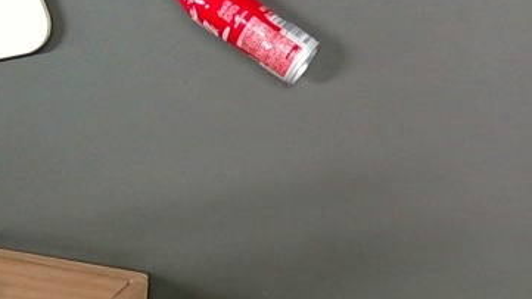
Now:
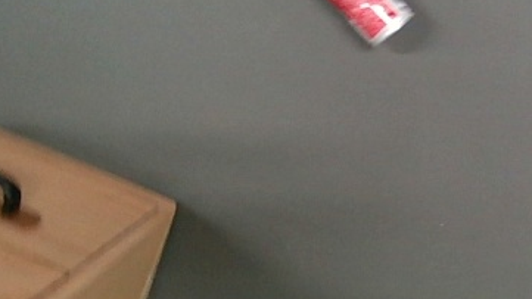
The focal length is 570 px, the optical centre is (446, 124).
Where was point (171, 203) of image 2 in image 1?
[142, 276]
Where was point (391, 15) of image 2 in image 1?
[296, 49]
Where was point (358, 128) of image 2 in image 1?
[300, 164]
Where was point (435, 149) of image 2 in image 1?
[379, 167]
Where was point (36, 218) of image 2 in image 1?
out of view
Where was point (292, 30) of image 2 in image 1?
[212, 84]
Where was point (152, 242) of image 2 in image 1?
out of view
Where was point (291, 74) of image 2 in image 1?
[222, 127]
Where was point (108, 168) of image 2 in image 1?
[75, 255]
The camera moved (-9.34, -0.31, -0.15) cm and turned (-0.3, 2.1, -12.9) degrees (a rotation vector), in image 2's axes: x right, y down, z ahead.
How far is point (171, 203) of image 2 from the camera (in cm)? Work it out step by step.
In image 1: (142, 276)
Lens distortion: small
With the camera's turn undone = (142, 276) rotated by (0.3, -2.1, 12.9) degrees = (88, 201)
Disparity in x = 88 - 171 = -83 px
Pixels from centre = 88 - 446 = -358 px
Depth = (focal length * move right - pixels from centre * move ahead) / disparity = (570 * (-9.34) - (-358) * (-0.15)) / (-83) = (-5323.8 - 53.7) / (-83) = -5377.5 / (-83) = 64.8 cm
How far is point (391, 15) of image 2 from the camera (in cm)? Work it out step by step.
In image 1: (296, 49)
Lens distortion: small
With the camera's turn undone = (296, 49) rotated by (0.3, -2.1, 12.9) degrees = (295, 11)
Disparity in x = 295 - 391 = -96 px
Pixels from centre = 295 - 446 = -151 px
Depth = (focal length * move right - pixels from centre * move ahead) / disparity = (570 * (-9.34) - (-151) * (-0.15)) / (-96) = (-5323.8 - 22.65) / (-96) = -5346.45 / (-96) = 55.7 cm
